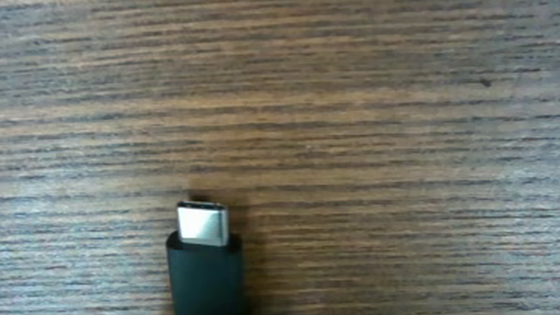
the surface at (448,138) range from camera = 7 centimetres
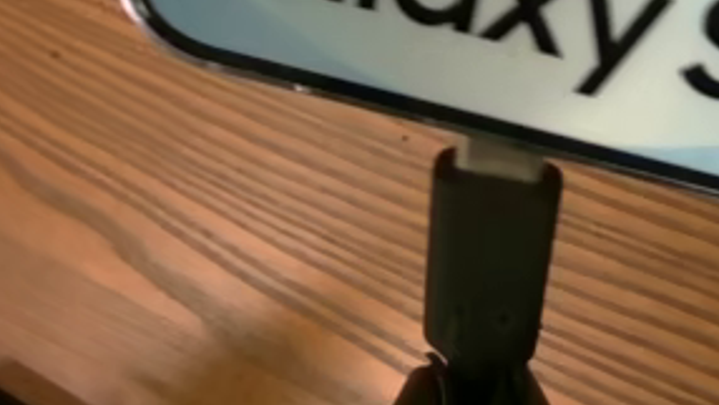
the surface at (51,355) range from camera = 45 centimetres
